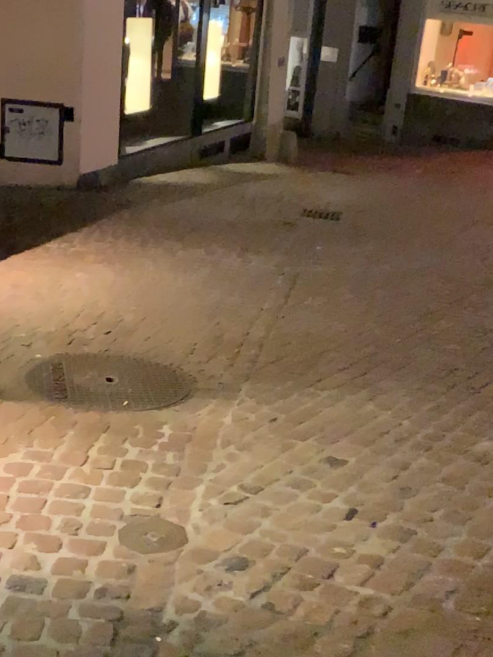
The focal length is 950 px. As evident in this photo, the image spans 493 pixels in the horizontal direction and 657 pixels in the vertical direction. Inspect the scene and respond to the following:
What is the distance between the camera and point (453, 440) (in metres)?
3.36

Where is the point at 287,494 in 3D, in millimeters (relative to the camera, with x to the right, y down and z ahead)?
(128, 513, 2935)

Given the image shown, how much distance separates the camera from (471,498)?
9.51 ft

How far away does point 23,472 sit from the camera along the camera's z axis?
2.96 metres

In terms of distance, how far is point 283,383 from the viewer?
13.0ft

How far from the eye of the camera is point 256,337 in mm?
4557

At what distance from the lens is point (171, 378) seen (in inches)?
155

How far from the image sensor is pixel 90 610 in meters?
2.28

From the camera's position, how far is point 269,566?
2.52 metres

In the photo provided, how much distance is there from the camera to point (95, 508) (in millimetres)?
2785
